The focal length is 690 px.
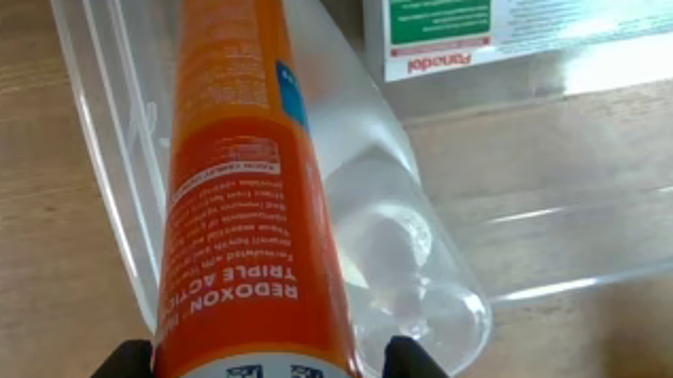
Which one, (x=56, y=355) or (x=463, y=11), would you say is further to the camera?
(x=56, y=355)

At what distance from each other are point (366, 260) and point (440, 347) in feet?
0.077

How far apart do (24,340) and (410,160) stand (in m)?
0.218

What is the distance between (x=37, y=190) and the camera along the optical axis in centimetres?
26.8

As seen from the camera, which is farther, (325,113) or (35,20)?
(35,20)

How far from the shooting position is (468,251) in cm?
32.7

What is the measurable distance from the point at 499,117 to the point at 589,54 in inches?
1.71

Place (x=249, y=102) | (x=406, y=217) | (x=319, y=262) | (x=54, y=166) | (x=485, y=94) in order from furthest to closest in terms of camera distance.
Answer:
(x=485, y=94) → (x=54, y=166) → (x=406, y=217) → (x=249, y=102) → (x=319, y=262)

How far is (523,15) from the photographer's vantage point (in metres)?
0.234

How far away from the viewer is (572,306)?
14.10 inches

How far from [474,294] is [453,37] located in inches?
4.55

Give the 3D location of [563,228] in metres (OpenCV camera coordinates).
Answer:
(0.104, 0.017, 0.331)

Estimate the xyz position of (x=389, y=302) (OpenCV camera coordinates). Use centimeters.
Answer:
(1.1, 2.3, 14.7)

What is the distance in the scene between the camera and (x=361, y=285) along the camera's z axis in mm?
150

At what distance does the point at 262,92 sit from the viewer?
12.3 cm

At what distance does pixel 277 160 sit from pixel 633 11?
184 mm

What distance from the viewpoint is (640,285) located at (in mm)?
359

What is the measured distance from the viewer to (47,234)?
10.97 inches

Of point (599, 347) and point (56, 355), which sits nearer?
point (56, 355)

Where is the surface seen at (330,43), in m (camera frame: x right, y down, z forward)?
(-0.002, -0.041, 0.194)

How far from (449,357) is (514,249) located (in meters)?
0.196

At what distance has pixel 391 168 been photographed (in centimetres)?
16.5

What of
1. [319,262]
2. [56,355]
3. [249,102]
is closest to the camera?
[319,262]
